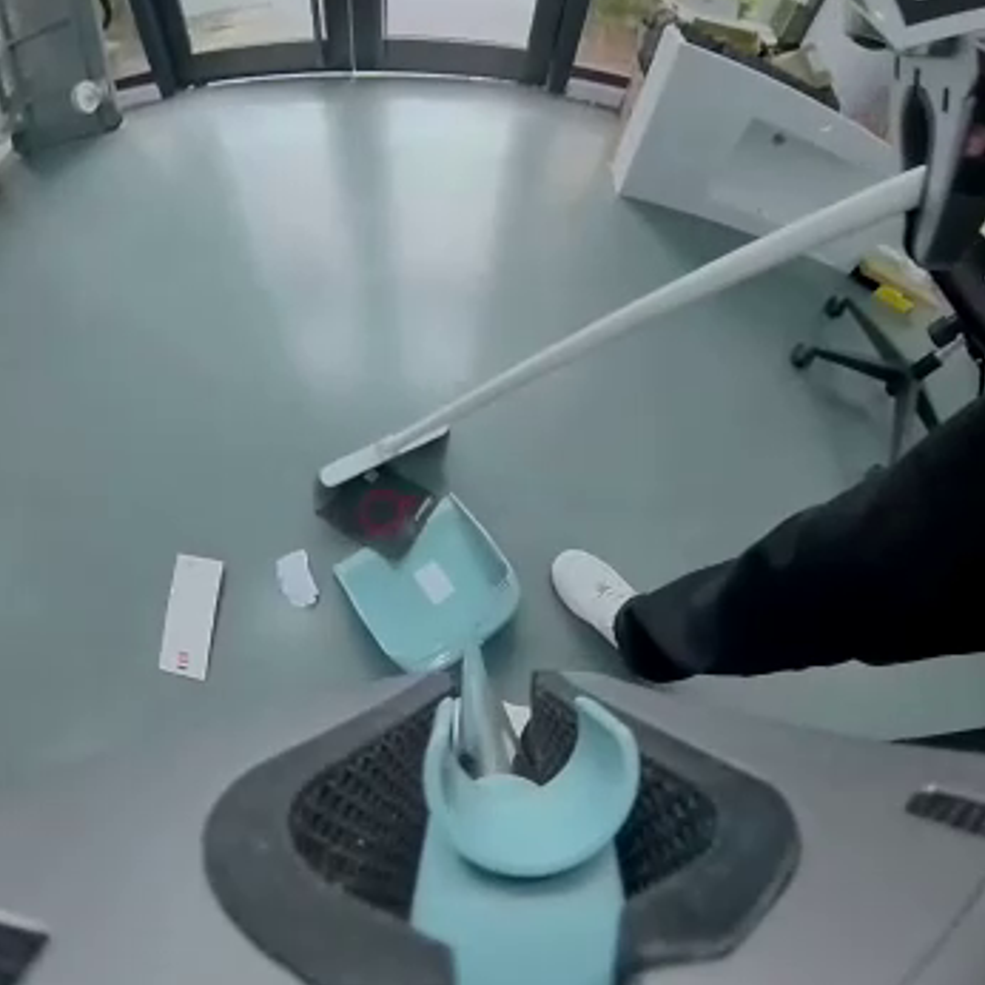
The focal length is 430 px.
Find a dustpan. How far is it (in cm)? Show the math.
Pixel: (434, 602)
Endpoints: (370, 632), (493, 545)
Size in pixels = sqrt((493 - 370)^2 + (632 - 545)^2) = 151 px
Physical size: about 25.8 cm
Depth = focal length * physical size / size in pixels = 430 * 25.8 / 151 = 73.5 cm
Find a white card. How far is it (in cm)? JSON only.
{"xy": [195, 576], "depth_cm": 65.6}
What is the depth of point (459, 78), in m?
1.449
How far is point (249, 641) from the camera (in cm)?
63.7
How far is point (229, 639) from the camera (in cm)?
63.4
